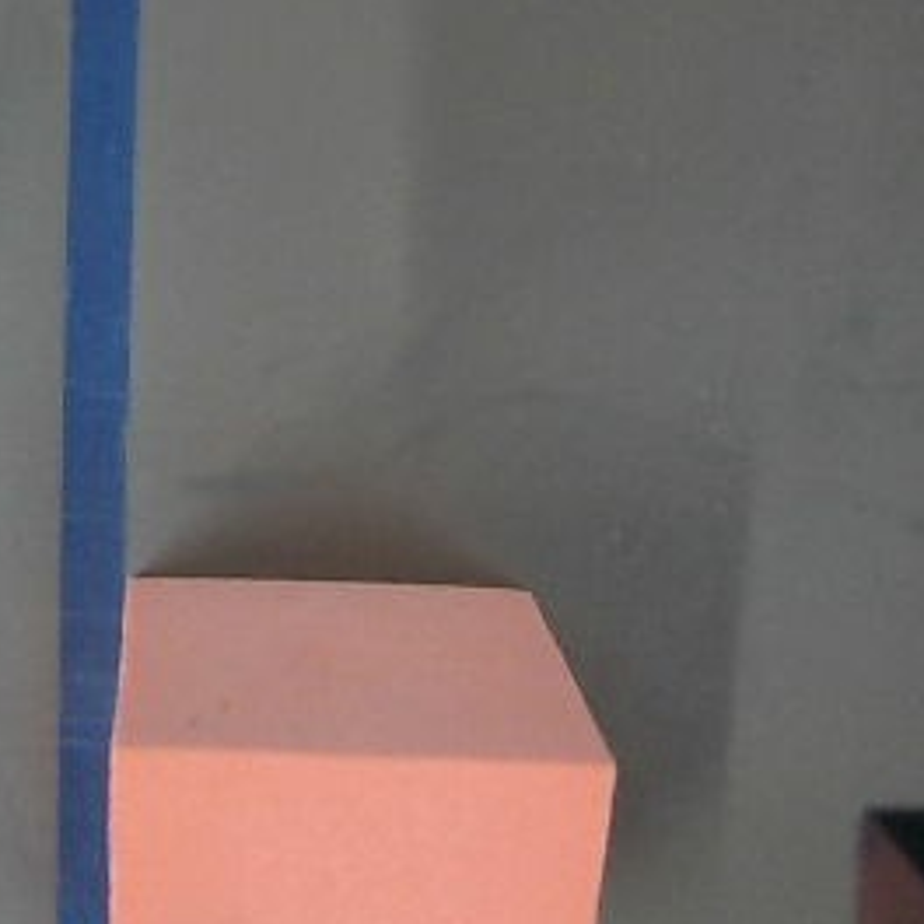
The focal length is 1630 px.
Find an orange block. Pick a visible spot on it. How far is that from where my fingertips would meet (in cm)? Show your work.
Where the fingertips would meet: pixel (352, 857), depth ≈ 16.0 cm
Orange block: pixel (358, 810), depth ≈ 19.6 cm
Ahead = object depth - fingertip depth = 19.6 - 16.0 = 3.6 cm
Right of the fingertips ≈ 0.3 cm
Down from the fingertips ≈ 0.7 cm
Distance = √(ahead² + right² + down²) = √(3.6² + 0.3² + 0.7²) = 3.7 cm
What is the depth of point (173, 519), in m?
0.25
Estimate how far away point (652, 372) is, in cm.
24.6
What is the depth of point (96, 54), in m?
0.24
